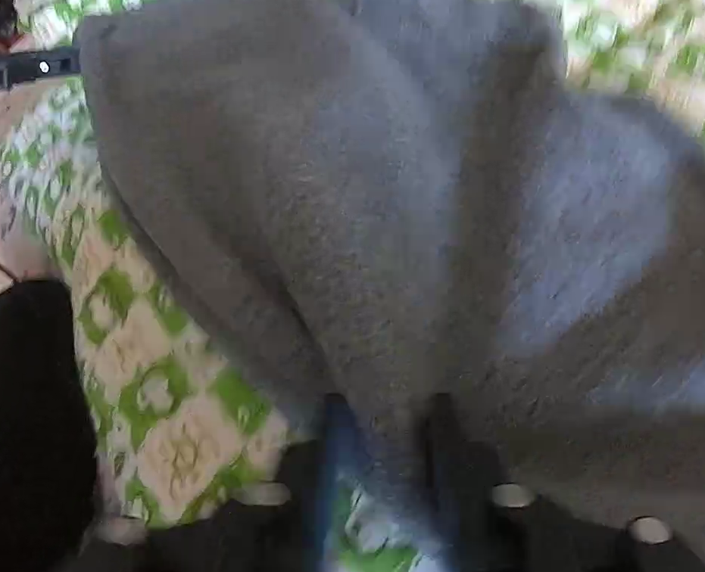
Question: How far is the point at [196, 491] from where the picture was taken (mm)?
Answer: 154 mm

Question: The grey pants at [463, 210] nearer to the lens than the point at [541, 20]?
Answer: yep

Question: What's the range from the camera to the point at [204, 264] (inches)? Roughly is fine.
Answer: 6 in

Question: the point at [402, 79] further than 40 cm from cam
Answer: nope

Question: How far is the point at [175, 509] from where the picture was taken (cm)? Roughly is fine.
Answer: 15 cm

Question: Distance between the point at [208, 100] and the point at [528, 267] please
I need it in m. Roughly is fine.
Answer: 0.15 m

